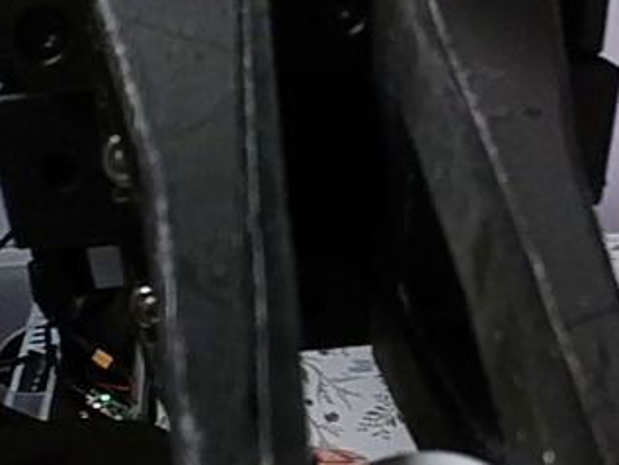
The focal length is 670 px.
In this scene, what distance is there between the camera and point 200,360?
0.126ft

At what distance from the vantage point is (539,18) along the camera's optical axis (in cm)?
6.2

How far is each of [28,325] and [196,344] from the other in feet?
2.15

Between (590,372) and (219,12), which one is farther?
(219,12)

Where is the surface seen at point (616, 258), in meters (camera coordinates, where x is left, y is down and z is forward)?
(-0.360, 0.028, 0.727)

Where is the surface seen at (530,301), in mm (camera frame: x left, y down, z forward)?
(-14, 4, 42)

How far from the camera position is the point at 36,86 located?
3.50 inches

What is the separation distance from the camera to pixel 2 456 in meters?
0.44

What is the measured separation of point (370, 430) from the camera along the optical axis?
0.52 meters

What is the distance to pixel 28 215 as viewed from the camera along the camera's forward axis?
0.334ft

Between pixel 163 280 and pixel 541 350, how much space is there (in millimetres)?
25

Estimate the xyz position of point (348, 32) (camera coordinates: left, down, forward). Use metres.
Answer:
(-0.005, -0.026, 0.084)

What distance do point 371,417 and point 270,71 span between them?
0.50 meters

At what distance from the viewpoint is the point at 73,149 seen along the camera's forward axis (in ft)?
0.32

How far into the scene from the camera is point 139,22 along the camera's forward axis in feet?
0.19

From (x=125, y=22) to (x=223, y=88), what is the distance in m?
0.01

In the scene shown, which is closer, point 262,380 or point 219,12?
point 262,380

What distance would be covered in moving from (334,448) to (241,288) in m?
0.49

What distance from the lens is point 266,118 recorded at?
51 mm

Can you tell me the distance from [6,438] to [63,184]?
0.42 metres
